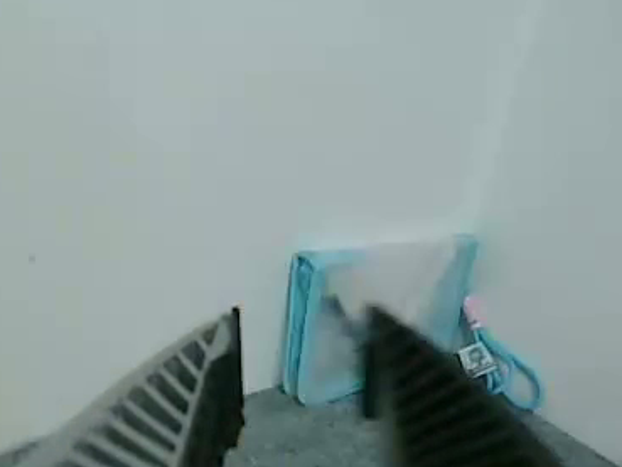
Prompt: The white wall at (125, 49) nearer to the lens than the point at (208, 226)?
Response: yes

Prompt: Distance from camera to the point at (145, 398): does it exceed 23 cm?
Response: no

